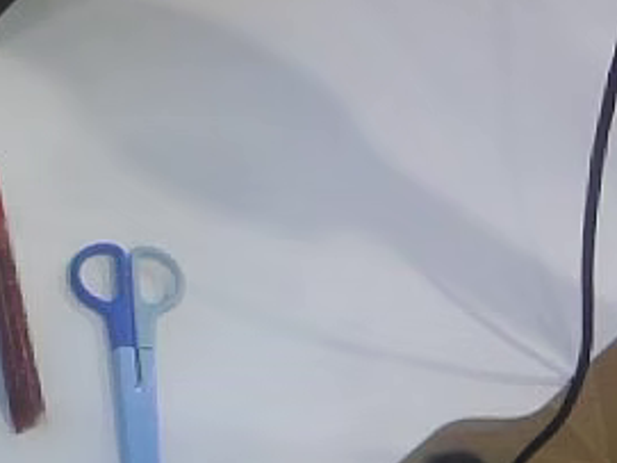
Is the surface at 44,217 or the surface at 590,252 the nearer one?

the surface at 44,217

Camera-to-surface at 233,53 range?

62cm

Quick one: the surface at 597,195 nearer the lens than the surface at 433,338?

no

